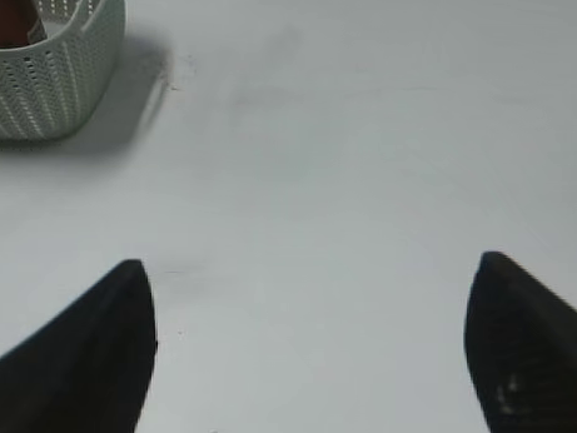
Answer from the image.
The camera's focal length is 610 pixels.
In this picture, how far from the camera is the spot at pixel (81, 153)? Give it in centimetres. Close to 40.9 cm.
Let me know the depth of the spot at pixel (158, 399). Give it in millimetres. It's 314 mm away.
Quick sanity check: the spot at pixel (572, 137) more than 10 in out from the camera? Yes
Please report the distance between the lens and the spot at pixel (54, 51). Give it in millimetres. The spot at pixel (54, 51) sits about 336 mm away.
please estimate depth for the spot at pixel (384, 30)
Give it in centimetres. I'd estimate 48.8 cm.
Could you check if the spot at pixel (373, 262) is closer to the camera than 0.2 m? No
